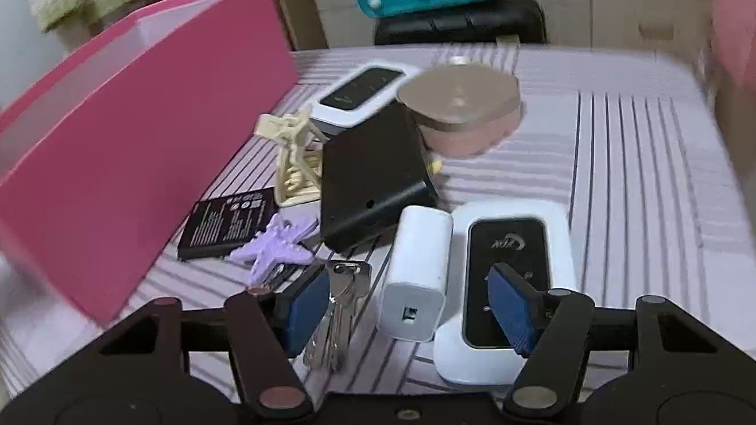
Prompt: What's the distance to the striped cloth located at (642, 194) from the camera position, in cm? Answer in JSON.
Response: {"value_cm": 21.9}

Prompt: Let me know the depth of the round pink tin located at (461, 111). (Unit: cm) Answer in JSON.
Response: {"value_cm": 26.1}

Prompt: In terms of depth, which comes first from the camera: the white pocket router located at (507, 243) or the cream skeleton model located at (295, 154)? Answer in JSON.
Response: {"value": "white pocket router"}

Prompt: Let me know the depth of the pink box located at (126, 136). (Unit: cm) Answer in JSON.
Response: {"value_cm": 22.0}

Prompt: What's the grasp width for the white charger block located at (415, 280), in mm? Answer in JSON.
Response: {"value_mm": 23}

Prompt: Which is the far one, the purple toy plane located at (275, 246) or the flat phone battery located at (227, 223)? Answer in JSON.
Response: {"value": "flat phone battery"}

